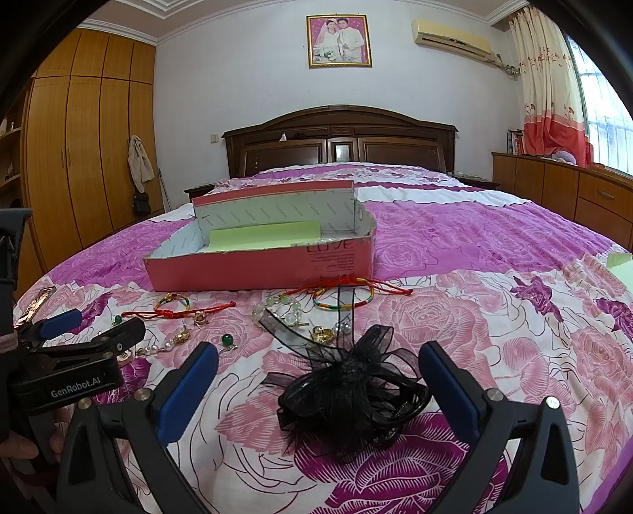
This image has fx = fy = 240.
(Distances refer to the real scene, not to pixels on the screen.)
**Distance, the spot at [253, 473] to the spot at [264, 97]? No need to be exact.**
234 cm

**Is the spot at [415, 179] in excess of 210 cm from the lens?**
No

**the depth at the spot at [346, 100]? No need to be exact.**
166 cm

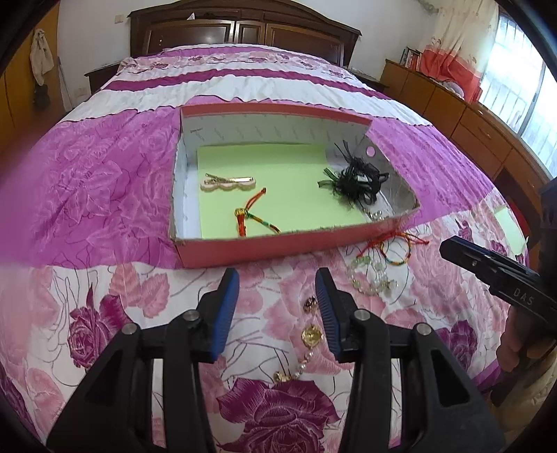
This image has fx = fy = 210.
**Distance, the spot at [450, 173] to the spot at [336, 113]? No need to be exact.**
45 cm

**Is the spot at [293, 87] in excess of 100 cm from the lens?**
No

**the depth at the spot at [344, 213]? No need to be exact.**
26 cm

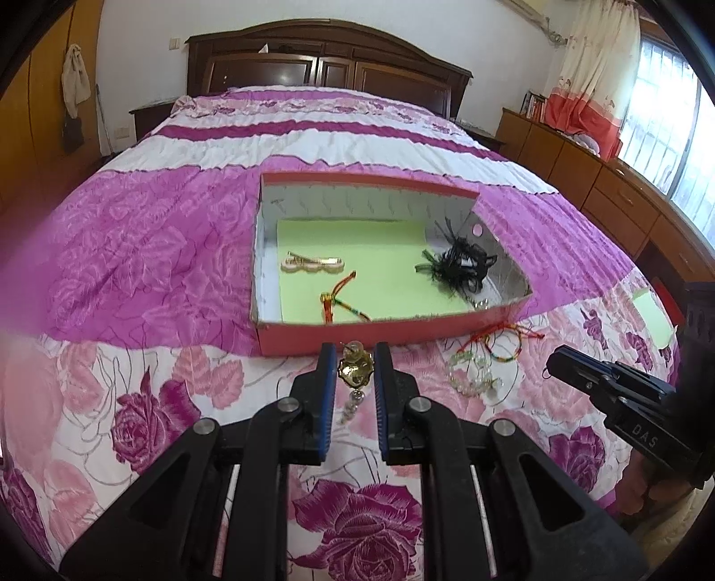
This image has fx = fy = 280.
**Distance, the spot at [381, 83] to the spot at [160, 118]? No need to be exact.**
145 cm

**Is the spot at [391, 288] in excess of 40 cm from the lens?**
No

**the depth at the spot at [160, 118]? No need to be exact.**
113 cm

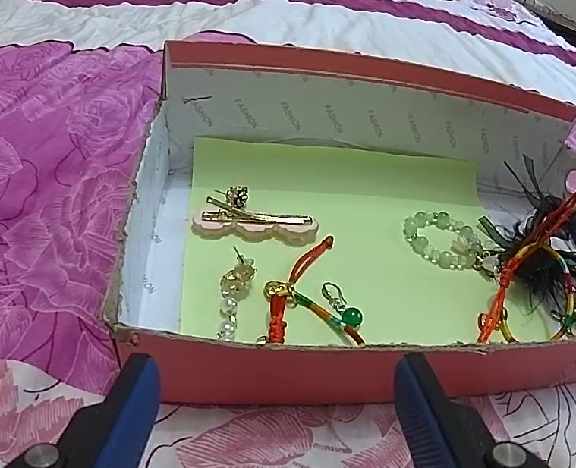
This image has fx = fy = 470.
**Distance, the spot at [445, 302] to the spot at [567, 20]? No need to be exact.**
219 cm

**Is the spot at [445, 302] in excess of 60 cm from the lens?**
No

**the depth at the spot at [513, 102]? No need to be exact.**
27 cm

